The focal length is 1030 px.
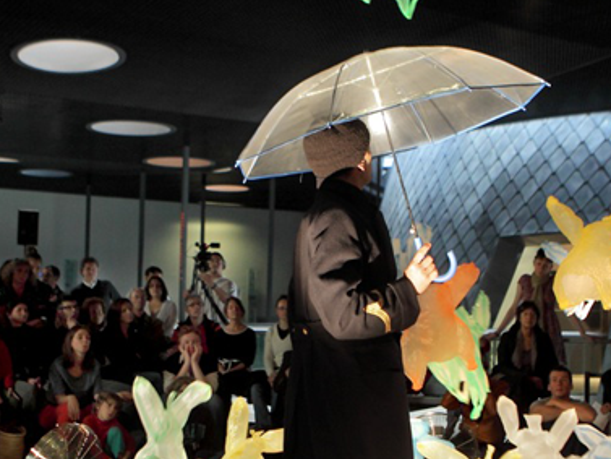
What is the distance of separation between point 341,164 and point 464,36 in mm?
5006

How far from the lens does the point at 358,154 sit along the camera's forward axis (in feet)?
10.3

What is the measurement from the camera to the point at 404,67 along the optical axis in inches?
134

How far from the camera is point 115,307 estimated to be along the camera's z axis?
8.09 meters

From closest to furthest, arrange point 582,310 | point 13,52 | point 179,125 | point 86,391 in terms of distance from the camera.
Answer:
point 582,310
point 86,391
point 13,52
point 179,125

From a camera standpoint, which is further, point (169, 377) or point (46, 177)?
point (46, 177)

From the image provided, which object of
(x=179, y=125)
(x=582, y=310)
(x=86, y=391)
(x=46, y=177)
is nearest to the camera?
(x=582, y=310)

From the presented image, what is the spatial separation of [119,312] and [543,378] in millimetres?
3272

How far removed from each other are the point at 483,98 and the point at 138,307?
5.41m

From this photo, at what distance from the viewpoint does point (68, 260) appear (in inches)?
694

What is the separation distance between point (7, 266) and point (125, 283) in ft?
30.9

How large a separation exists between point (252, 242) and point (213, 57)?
32.2 feet

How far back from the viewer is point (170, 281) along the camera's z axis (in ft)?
60.8

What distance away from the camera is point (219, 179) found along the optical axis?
1618 cm

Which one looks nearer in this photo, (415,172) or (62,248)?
(415,172)

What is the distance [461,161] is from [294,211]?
6.72 meters

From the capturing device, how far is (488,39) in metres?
7.88

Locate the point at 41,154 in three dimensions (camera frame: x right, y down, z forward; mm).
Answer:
(-3691, -1038, 14373)

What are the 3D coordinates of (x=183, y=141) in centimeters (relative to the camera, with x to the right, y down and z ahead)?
(-152, -109, 1291)

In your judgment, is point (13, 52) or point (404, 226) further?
point (404, 226)

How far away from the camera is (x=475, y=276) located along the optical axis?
3683mm

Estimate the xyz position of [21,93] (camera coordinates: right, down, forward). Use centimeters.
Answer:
(-287, -137, 1042)

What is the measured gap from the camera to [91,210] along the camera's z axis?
17686 millimetres
